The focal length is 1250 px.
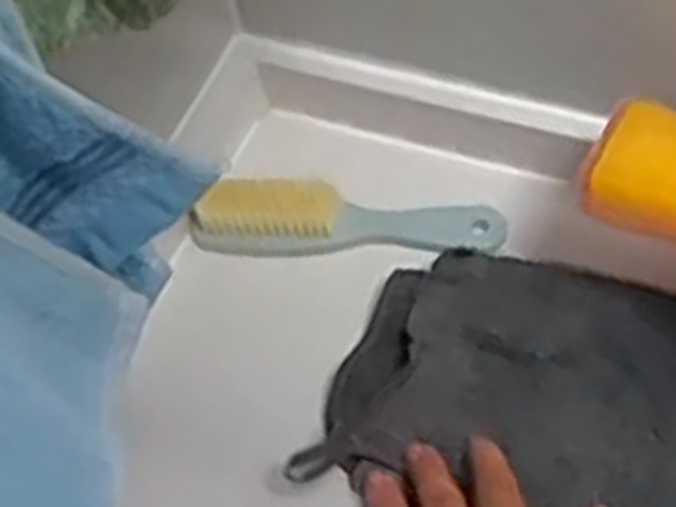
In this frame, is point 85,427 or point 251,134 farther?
point 251,134

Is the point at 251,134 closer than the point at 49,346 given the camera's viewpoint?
No

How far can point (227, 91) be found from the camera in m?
0.761

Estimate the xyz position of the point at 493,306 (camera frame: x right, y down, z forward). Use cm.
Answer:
(7.9, 2.7, 63.0)

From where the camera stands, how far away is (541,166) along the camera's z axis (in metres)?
0.696

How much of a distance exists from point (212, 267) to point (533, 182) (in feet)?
0.607

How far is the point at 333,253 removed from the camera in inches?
26.96

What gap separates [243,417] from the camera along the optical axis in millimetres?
626

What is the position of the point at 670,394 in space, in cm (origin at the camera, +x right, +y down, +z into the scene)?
(16.1, 6.8, 59.3)

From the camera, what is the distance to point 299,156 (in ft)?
2.503

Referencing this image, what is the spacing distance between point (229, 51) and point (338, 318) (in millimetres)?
189

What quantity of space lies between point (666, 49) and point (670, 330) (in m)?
0.143

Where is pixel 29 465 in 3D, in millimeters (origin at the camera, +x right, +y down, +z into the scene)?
(-90, 62, 374)

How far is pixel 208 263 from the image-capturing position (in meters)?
0.690

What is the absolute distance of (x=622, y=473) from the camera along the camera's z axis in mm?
579

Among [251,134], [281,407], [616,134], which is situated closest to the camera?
[616,134]

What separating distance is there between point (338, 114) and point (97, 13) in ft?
0.953

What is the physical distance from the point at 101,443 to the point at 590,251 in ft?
1.216

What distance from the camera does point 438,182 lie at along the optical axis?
2.389 ft

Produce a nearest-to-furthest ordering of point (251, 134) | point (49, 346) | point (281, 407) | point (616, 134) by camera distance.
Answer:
1. point (49, 346)
2. point (616, 134)
3. point (281, 407)
4. point (251, 134)

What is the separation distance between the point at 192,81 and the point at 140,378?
0.952ft

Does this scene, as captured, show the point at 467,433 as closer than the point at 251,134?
Yes

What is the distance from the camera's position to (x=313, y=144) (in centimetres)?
75.4
